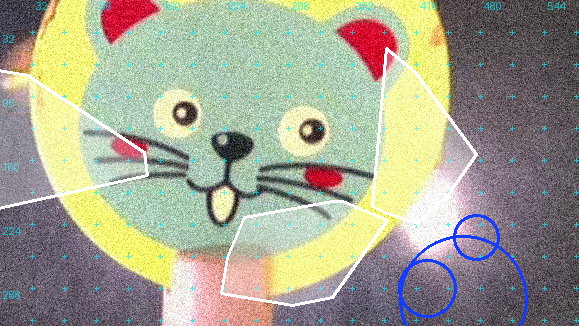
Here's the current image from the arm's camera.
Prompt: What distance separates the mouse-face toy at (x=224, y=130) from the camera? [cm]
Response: The camera depth at the mouse-face toy at (x=224, y=130) is 6.7 cm.

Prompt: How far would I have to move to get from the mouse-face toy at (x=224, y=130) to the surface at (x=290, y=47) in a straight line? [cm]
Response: The distance separating the mouse-face toy at (x=224, y=130) and the surface at (x=290, y=47) is roughly 1.1 cm.

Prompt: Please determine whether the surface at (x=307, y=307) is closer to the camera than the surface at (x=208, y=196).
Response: nope

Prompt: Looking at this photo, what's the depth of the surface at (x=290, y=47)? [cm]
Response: The estimated depth of the surface at (x=290, y=47) from the camera is 6.6 cm.

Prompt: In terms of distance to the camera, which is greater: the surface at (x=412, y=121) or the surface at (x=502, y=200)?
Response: Between the surface at (x=412, y=121) and the surface at (x=502, y=200), the object deeper in the scene is the surface at (x=502, y=200).

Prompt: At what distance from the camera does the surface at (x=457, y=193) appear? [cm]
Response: Along the camera's viewing axis, the surface at (x=457, y=193) is 18.2 cm out.

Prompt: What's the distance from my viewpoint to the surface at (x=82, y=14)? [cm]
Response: By my estimate, the surface at (x=82, y=14) is 6.5 cm from the camera.

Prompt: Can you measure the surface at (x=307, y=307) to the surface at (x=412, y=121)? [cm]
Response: Straight-line distance, the surface at (x=307, y=307) to the surface at (x=412, y=121): 13.0 cm.

